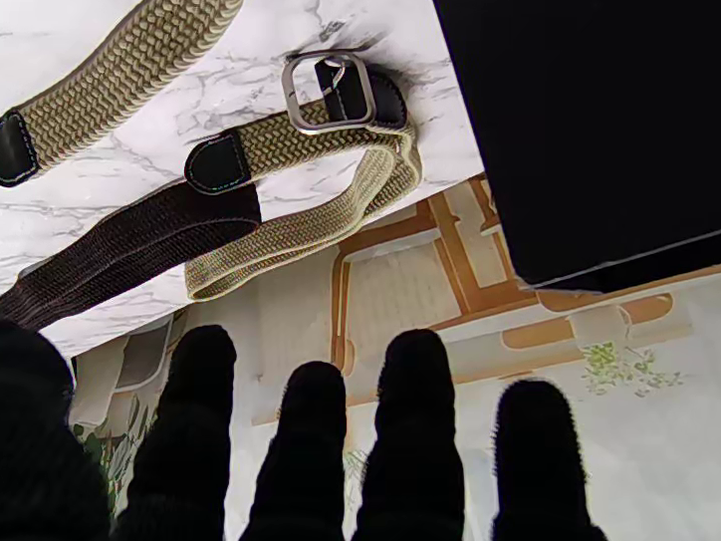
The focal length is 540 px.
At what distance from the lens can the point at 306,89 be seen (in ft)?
1.006

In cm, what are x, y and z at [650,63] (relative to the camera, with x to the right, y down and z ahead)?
(8.5, -6.1, 18.0)

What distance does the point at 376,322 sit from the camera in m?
0.654

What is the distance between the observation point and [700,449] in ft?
1.636

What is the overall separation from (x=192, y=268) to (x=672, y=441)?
464 millimetres

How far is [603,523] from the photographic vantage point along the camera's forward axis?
1.694 ft

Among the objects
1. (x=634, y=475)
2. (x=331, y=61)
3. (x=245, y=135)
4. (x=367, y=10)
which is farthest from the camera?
(x=634, y=475)

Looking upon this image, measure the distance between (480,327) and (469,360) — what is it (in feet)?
0.121

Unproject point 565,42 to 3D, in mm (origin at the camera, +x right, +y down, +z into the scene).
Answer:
(65, -74, 193)

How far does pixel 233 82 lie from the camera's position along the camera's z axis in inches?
11.04

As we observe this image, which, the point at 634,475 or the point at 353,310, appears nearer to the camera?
the point at 634,475

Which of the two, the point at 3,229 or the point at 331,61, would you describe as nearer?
the point at 331,61

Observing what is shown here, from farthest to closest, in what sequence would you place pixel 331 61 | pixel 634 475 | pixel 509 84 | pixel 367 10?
pixel 634 475, pixel 331 61, pixel 367 10, pixel 509 84

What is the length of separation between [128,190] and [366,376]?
37.4 centimetres

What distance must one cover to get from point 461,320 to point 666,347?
0.603ft

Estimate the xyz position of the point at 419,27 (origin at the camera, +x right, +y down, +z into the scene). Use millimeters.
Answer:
(28, -121, 286)

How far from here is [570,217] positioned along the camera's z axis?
0.625ft

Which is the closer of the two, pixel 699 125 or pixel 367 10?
pixel 699 125

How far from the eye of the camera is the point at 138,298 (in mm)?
635

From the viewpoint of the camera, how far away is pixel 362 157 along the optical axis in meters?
0.414

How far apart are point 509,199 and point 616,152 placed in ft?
0.112

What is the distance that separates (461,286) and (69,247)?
1.316ft

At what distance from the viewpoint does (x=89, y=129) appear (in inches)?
9.31
